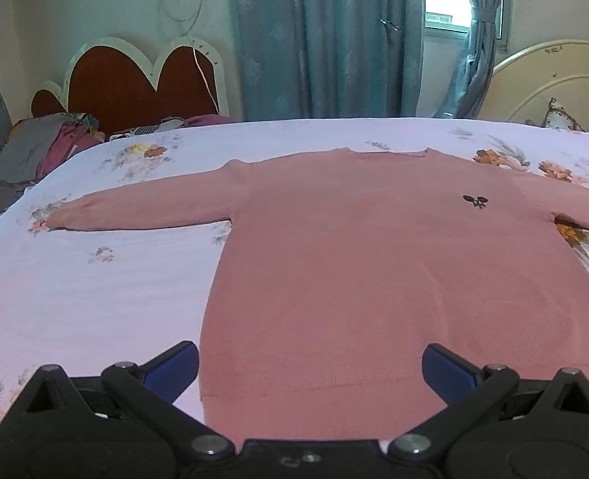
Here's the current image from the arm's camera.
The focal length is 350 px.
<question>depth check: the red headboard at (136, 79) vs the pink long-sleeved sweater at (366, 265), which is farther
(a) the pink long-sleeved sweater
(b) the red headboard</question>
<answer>b</answer>
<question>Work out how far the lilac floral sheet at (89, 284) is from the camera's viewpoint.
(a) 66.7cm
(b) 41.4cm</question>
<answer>b</answer>
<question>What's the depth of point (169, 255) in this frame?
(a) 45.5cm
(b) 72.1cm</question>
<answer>a</answer>
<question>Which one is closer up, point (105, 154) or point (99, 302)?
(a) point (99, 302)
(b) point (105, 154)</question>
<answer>a</answer>
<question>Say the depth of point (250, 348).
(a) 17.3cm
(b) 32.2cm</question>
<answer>b</answer>
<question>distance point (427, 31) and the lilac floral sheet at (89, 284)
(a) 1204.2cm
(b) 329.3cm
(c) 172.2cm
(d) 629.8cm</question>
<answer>c</answer>
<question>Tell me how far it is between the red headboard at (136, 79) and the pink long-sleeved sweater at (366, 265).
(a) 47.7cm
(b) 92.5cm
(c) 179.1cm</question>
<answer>c</answer>
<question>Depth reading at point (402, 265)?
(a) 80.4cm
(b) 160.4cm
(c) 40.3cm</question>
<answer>c</answer>
